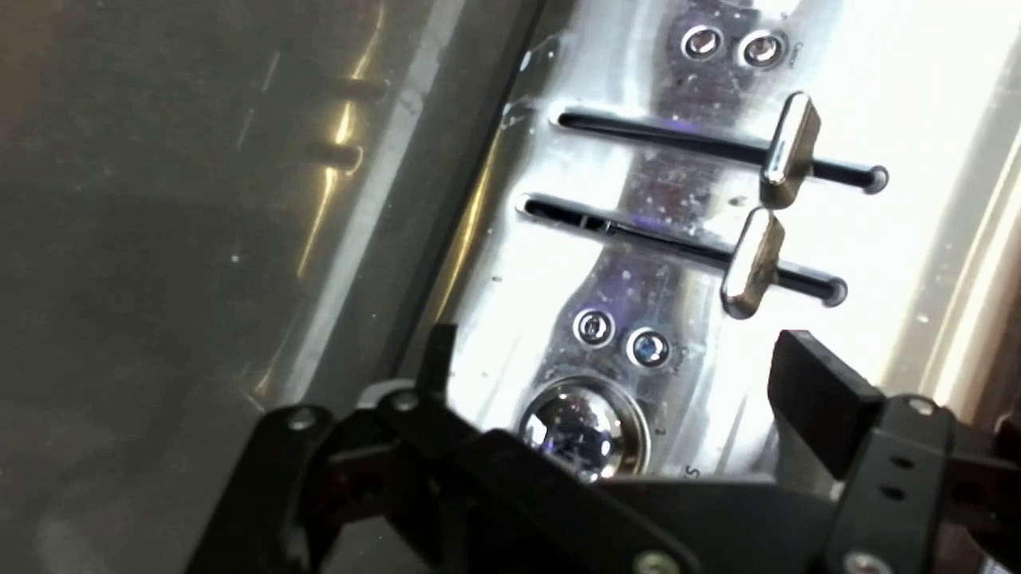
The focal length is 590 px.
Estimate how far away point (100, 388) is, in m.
0.167
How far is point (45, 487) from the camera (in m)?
0.163
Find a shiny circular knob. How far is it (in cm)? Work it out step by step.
Position in the image: (583, 425)
Opposite edges: (539, 395), (644, 464)
Size in the image = sqrt((644 - 539)**2 + (464 - 395)**2) = 126 px
True size ~ 3.8 cm
Depth = focal length * true size / size in the image = 590 * 3.8 / 126 = 17.8 cm
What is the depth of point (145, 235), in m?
0.165
